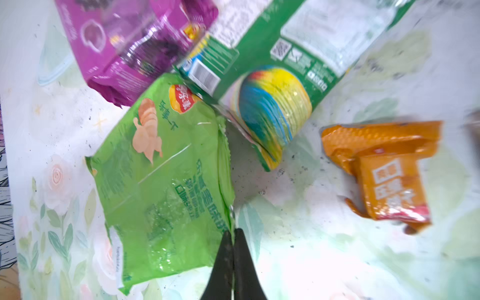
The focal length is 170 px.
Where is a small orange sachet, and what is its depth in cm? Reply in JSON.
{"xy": [377, 152], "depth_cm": 12.4}
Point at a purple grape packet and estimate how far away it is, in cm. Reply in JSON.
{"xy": [129, 38], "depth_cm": 14.6}
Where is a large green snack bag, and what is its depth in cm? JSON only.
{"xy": [277, 50], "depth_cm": 12.9}
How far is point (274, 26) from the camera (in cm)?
13.4
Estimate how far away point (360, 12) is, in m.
0.118
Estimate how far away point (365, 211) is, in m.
0.132
